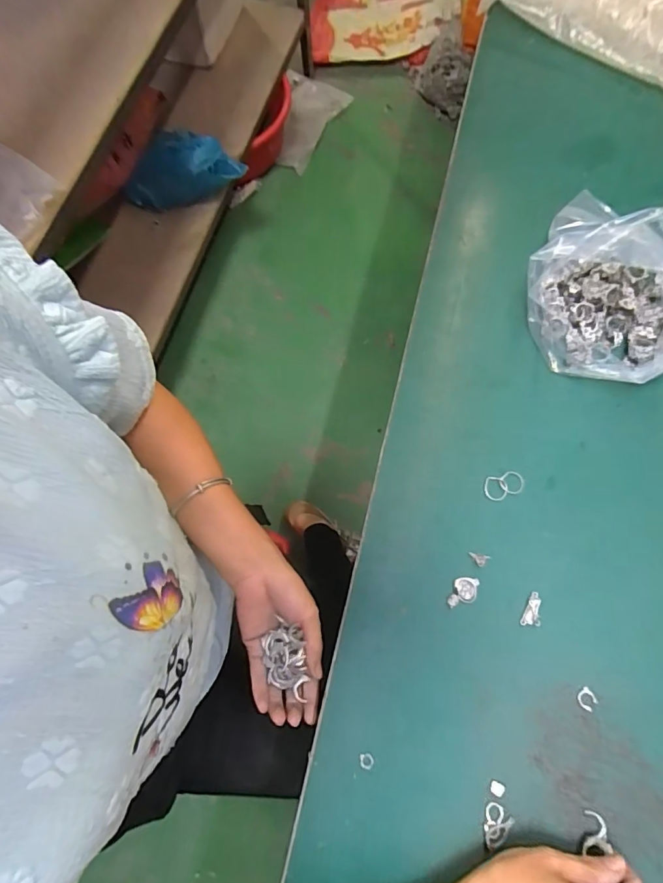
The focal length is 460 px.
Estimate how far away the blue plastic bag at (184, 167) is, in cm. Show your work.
Opposite edges: (133, 171), (246, 171)
Real size: about 27.6 cm
Size in pixels = 246 - 133 = 113 px
Depth = focal length * real size / size in pixels = 460 * 27.6 / 113 = 112.4 cm
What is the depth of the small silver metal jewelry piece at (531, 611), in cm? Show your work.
Opposite edges: (532, 591), (530, 626)
Real size: about 3.0 cm
Size in pixels = sqrt((532 - 530)^2 + (626 - 591)^2) = 35 px
Depth = focal length * real size / size in pixels = 460 * 3.0 / 35 = 39.4 cm
